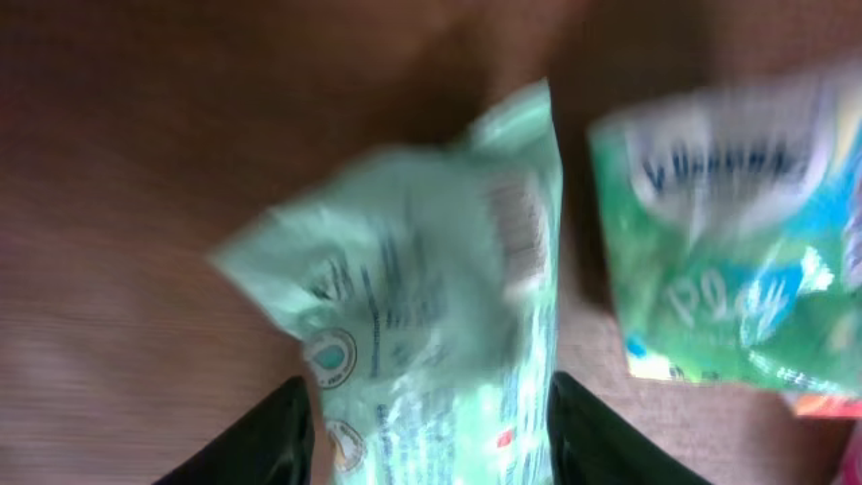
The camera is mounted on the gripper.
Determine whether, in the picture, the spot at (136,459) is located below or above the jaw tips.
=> below
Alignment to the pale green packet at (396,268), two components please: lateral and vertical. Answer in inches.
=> left by 0.3 and up by 1.0
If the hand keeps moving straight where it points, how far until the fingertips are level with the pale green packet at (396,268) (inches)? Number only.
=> 0.5
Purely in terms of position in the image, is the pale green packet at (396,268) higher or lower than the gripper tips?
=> higher
